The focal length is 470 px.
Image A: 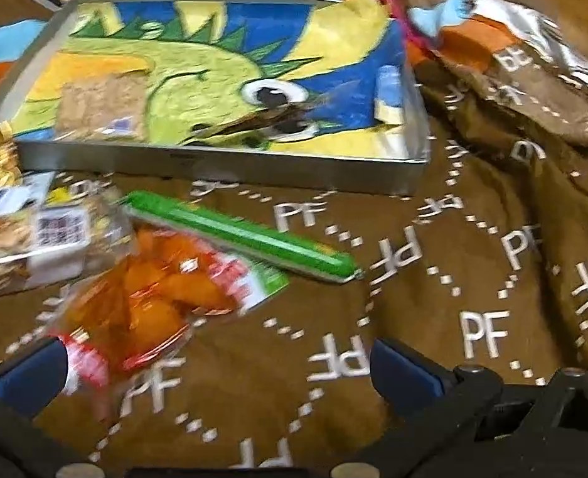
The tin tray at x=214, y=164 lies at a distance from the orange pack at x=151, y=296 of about 126 mm.
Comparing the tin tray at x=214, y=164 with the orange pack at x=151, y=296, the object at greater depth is the tin tray.
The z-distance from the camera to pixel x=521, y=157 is 297 mm.
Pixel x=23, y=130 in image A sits 350 mm from the camera.
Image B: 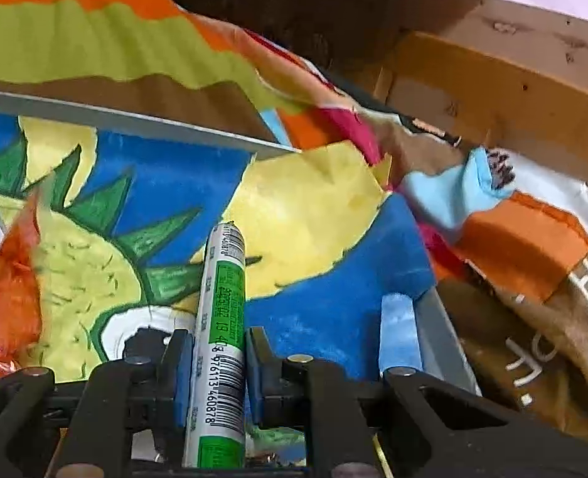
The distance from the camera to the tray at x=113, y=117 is 264 mm.
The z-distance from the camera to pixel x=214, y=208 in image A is 307 mm.
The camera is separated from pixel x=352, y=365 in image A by 226 mm.
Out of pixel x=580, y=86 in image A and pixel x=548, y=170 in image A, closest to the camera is pixel x=548, y=170 in image A.
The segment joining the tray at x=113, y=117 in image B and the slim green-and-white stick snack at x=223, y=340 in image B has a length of 189 mm.
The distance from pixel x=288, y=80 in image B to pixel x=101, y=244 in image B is 225 mm.
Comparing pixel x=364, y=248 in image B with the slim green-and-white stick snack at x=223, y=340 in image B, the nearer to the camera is the slim green-and-white stick snack at x=223, y=340 in image B.
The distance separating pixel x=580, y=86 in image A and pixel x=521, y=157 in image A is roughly 117 mm.
